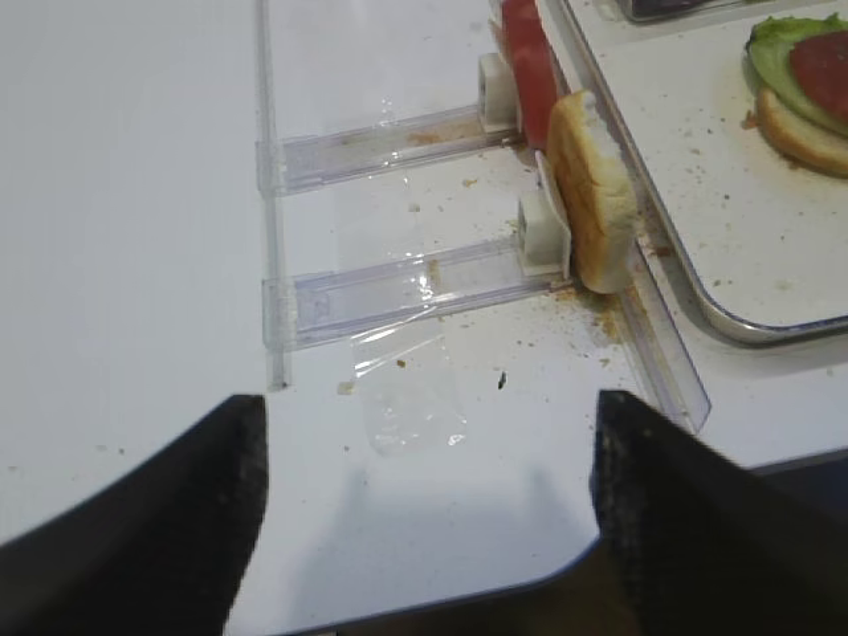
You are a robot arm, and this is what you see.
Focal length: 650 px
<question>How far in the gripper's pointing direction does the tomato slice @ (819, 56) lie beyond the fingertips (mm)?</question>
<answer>255 millimeters or so.</answer>
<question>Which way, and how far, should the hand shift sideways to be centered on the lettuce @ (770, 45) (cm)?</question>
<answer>Should be 19.0 centimeters right.</answer>
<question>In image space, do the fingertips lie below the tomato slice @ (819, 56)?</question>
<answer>Yes.</answer>
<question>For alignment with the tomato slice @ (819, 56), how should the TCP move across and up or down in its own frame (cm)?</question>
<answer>Shift 20.6 centimeters right and 5.8 centimeters up.</answer>
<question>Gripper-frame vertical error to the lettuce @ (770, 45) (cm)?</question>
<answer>The gripper should go 6.2 centimeters up.</answer>
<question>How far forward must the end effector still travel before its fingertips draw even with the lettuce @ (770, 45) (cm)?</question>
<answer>27.7 centimeters more.</answer>
